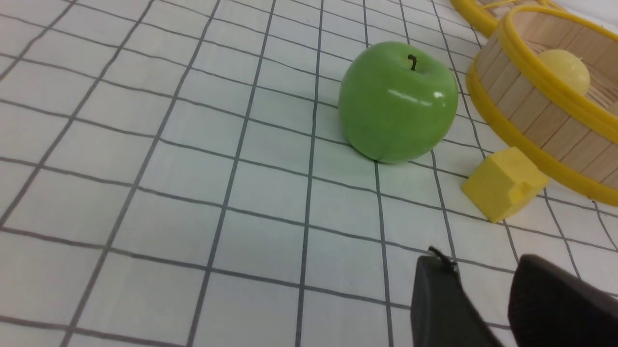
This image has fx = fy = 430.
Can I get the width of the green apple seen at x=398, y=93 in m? 0.076
